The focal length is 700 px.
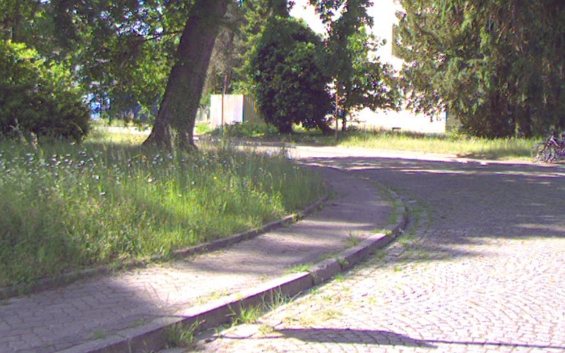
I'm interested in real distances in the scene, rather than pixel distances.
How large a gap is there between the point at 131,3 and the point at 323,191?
8.89 m

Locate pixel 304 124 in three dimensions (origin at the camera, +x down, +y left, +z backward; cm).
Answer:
(-280, -116, -3876)

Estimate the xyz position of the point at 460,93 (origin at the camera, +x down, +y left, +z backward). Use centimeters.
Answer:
(-373, -811, -3268)

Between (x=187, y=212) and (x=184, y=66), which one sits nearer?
(x=187, y=212)

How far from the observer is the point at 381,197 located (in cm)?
1263

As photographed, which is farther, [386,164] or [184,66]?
[386,164]

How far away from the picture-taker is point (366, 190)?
13.7 metres

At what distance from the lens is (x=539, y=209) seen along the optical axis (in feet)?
39.9

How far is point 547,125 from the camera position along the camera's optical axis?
3236 centimetres

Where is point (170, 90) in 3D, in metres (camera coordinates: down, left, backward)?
(-2.32, 3.15, -19.21)

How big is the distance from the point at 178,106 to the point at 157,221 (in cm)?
1177

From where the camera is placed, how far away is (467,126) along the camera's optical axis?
1418 inches

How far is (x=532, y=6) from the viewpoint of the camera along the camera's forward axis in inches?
1251

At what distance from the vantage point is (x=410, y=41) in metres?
34.7

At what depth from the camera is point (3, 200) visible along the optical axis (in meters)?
6.58

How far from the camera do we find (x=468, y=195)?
45.3 ft

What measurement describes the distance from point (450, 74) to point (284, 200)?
76.7 feet

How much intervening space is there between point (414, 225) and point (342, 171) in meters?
7.42

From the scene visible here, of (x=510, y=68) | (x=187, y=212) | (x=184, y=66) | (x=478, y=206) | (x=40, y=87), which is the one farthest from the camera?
(x=510, y=68)

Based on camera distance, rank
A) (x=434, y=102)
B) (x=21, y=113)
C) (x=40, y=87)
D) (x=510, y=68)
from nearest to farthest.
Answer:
(x=21, y=113) → (x=40, y=87) → (x=510, y=68) → (x=434, y=102)

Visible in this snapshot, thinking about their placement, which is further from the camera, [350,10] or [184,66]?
[184,66]

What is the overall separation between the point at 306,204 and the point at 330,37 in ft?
15.0

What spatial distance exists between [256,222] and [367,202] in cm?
342
